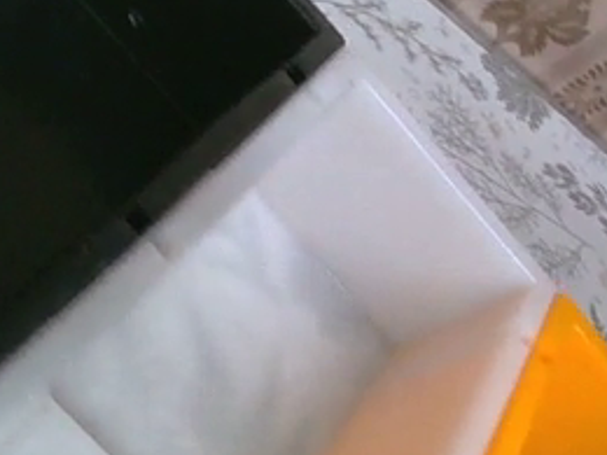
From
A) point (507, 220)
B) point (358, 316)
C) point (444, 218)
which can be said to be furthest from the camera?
point (507, 220)

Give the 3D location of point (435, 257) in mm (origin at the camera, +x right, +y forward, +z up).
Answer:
(52, 354, -12)

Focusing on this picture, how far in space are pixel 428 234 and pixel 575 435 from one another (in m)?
0.101

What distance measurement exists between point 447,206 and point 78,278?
15.7cm

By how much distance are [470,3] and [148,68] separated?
0.272 m

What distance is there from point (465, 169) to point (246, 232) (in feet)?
0.525

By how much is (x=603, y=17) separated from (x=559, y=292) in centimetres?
27.5

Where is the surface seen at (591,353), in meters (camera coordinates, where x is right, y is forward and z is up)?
(0.107, 0.335, -0.047)

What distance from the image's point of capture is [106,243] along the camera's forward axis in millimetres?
235

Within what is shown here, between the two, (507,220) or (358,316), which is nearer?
(358,316)

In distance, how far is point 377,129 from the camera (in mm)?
330

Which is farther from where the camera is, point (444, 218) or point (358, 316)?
point (358, 316)

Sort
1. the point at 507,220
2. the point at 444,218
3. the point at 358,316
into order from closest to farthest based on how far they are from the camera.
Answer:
the point at 444,218, the point at 358,316, the point at 507,220

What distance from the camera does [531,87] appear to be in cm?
55.8

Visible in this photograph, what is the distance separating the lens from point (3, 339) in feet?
0.707

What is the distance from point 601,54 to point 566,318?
29.3 centimetres

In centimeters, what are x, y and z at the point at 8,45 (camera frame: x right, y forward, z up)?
(-10.7, 33.1, 6.6)

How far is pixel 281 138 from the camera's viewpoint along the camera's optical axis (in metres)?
0.288

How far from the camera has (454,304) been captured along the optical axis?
362 millimetres

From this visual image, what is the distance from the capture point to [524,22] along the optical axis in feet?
1.860

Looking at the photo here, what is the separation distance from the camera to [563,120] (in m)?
0.564

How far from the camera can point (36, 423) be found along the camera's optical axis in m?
0.217
